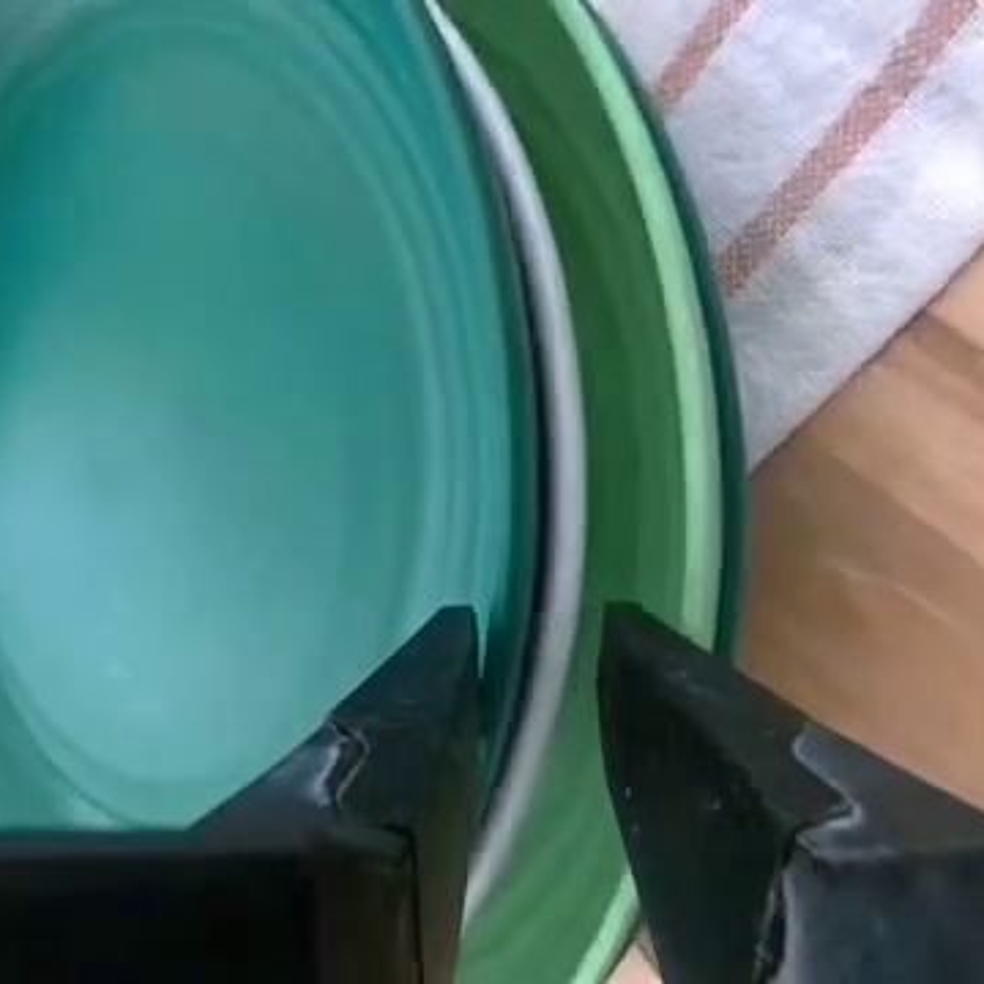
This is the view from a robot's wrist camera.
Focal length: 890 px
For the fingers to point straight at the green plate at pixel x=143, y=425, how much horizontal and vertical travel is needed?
76 mm to the left; 4 mm up.
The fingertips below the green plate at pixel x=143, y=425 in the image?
Yes.
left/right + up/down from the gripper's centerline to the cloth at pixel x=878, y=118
52 mm to the right; 61 mm up.
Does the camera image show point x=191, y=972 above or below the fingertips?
Below.
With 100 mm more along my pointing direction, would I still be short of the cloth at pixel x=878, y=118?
No.
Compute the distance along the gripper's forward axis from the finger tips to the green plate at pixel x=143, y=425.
76 mm.
